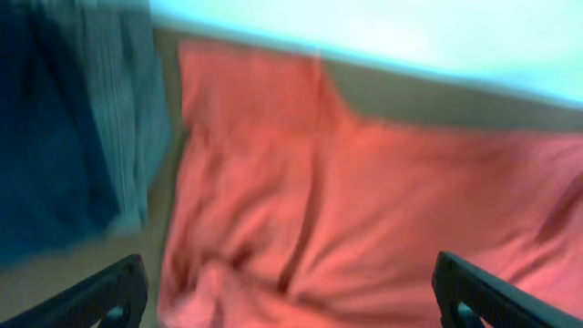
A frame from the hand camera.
Checking: how far is the surface at 42,23 from my camera right now?
11.4 inches
How far from the surface at 119,194 is the surface at 144,81?
5.2 inches
Could you figure out which of the surface at 331,56 and the surface at 144,81 is farther away?
the surface at 331,56
what is distance of the surface at 543,307 to the camera
2.4 inches
hey which is further back, the surface at 119,194 or the surface at 391,167
the surface at 391,167
Less than 40 inches from the camera: is that where the surface at 429,54 is?
yep
